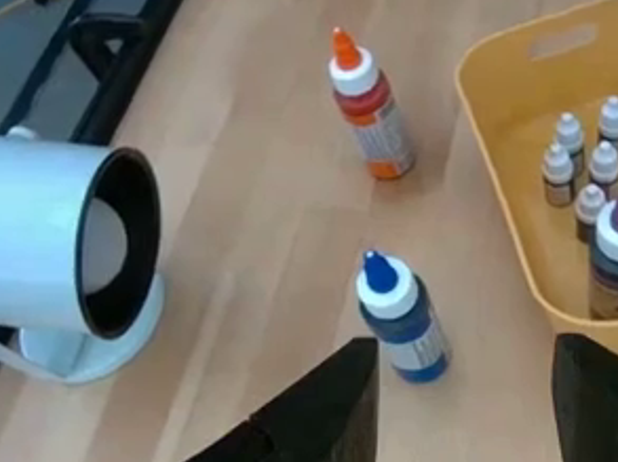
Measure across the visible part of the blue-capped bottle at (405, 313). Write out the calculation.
Physical span ≈ 3.2 cm
Opposite edges: (369, 326), (431, 305)
Span in pixels = √((431 − 369)² + (326 − 305)²) = 65 px
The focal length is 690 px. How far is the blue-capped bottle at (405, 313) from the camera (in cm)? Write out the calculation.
Depth = focal length × physical span / span in pixels = 690 × 3.2 / 65 = 34.0 cm
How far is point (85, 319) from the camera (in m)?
0.346
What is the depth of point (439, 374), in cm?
39.2
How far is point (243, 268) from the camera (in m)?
0.466
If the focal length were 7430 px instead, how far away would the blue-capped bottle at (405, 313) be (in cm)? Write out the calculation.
Depth = focal length × physical span / span in pixels = 7430 × 3.2 / 65 = 365.8 cm
